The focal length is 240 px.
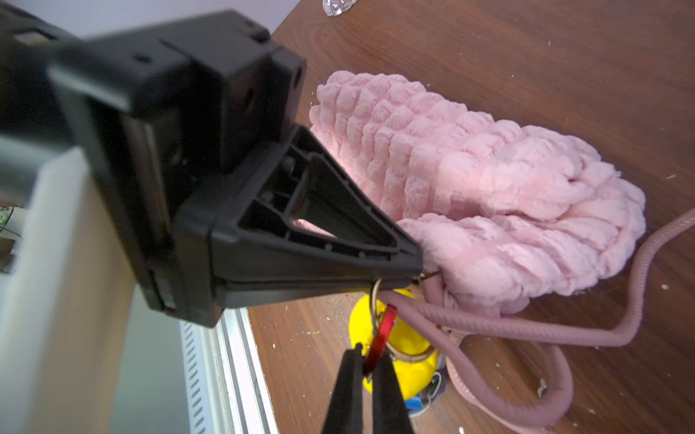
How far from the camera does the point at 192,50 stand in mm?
66

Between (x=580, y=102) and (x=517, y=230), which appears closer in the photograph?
(x=517, y=230)

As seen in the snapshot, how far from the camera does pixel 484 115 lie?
16.1 cm

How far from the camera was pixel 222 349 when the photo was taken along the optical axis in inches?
13.22

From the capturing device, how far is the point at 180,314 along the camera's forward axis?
102mm

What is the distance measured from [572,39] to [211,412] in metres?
0.56

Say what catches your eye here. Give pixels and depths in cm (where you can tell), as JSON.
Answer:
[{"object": "gold ring", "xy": [373, 296]}, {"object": "pink quilted bag", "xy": [470, 180], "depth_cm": 13.2}, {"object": "red clip", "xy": [381, 335], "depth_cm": 9.0}]

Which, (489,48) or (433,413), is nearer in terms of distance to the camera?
(433,413)

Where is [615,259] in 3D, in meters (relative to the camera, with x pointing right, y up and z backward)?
(0.125, -0.019, -0.116)

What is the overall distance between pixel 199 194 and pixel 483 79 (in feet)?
0.99

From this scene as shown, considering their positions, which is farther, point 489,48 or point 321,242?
point 489,48

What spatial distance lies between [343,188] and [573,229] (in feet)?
0.36

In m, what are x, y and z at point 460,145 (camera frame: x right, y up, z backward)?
(0.063, 0.040, -0.146)

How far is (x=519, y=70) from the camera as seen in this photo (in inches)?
9.95

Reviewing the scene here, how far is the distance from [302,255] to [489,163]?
0.359 feet

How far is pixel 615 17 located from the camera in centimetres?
23.0

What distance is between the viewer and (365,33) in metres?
0.40

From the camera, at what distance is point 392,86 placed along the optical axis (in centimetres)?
18.7
